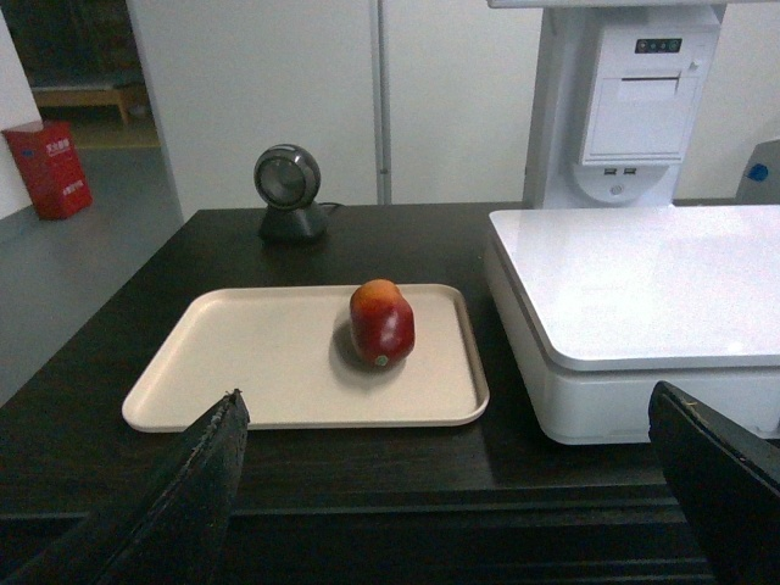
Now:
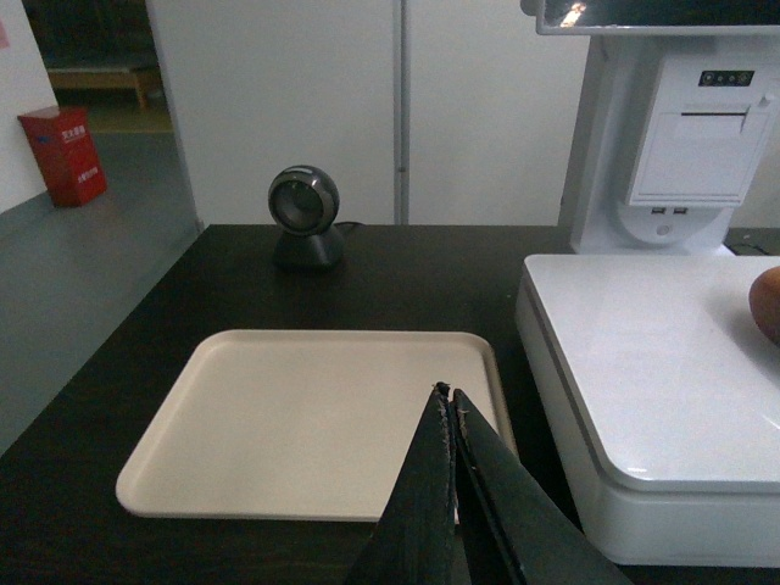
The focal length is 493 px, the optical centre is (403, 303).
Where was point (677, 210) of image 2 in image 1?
[626, 170]
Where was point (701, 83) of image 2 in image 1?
[637, 50]
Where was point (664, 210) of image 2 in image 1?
[616, 171]
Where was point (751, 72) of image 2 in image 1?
[679, 40]
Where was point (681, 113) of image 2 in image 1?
[622, 79]
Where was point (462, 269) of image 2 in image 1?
[437, 238]
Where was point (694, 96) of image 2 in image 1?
[631, 63]
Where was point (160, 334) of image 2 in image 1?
[156, 297]
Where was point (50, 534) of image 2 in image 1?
[65, 449]
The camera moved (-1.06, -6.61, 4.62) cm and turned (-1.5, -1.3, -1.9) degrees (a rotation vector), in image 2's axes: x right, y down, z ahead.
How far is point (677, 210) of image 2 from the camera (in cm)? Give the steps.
Match in image 1: (626, 170)
Lens distortion: small
Without the rotation = (626, 170) rotated by (1.5, 1.3, 1.9) degrees = (646, 162)
Disparity in y = 162 - 210 = -48 px
Pixels from centre = 162 - 303 = -141 px
Depth = (focal length · move down - pixels from centre · move ahead) / disparity = (493 · (-6.61) - (-141) · 4.62) / (-48) = (-3258.73 - (-651.42)) / (-48) = -2607.31 / (-48) = 54.3 cm
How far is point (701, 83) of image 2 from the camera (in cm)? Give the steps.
Match in image 1: (637, 50)
Lens distortion: small
Without the rotation = (637, 50) rotated by (1.5, 1.3, 1.9) degrees = (663, 39)
Disparity in y = 39 - 83 = -44 px
Pixels from centre = 39 - 303 = -264 px
Depth = (focal length · move down - pixels from centre · move ahead) / disparity = (493 · (-6.61) - (-264) · 4.62) / (-44) = (-3258.73 - (-1219.68)) / (-44) = -2039.05 / (-44) = 46.3 cm
